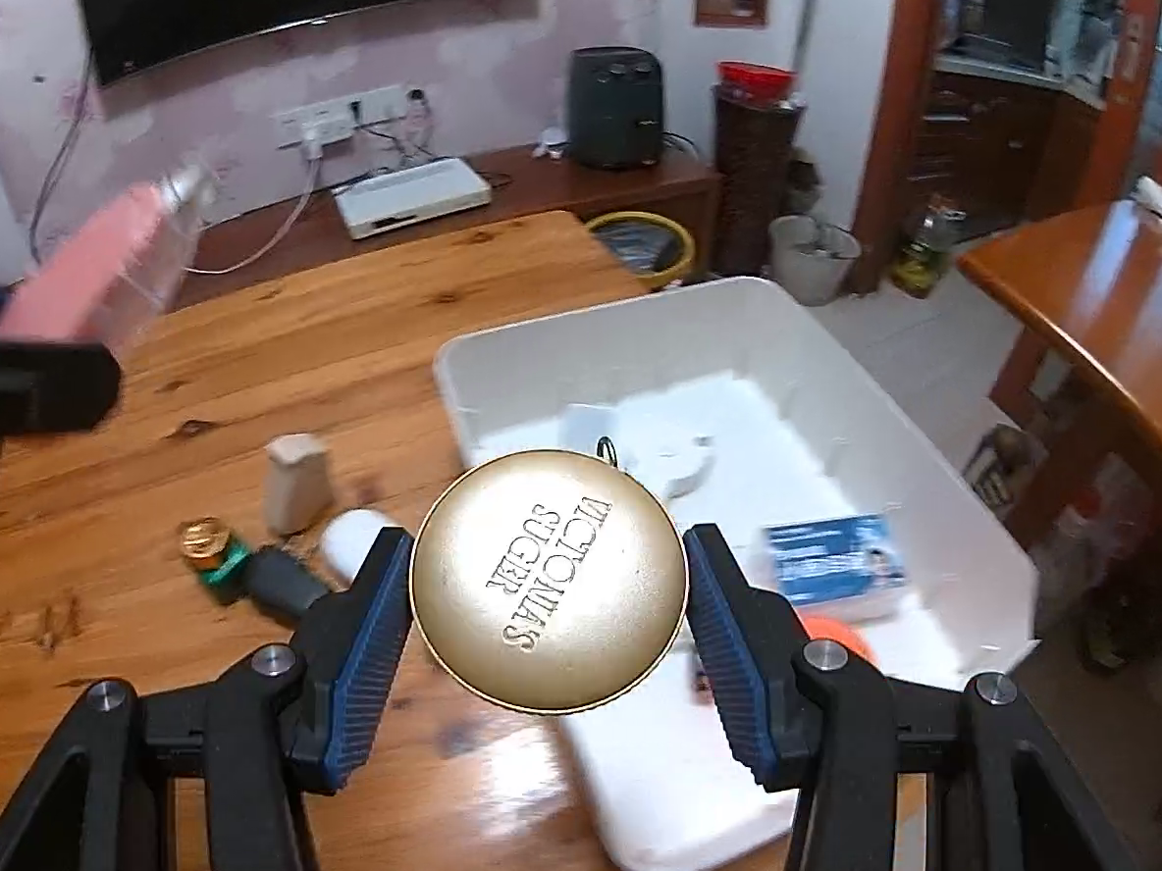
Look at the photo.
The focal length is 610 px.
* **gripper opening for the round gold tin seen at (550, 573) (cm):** 5
